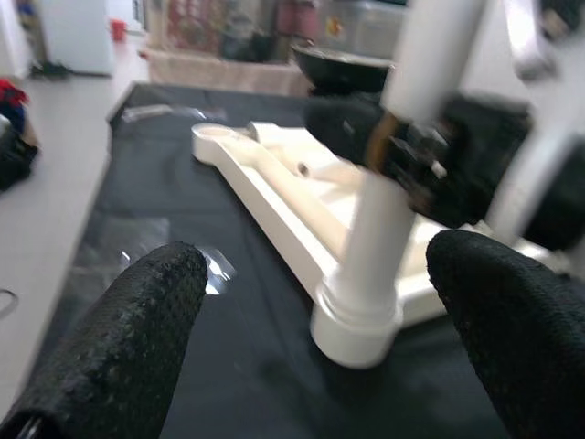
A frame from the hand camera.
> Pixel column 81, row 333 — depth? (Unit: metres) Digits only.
0.060
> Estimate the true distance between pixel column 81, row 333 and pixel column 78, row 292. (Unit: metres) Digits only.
0.239
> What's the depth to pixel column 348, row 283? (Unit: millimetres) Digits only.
234
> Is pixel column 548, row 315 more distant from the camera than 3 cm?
yes
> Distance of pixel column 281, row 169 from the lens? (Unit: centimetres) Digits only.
45.9
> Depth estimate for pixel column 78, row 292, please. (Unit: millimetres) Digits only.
263
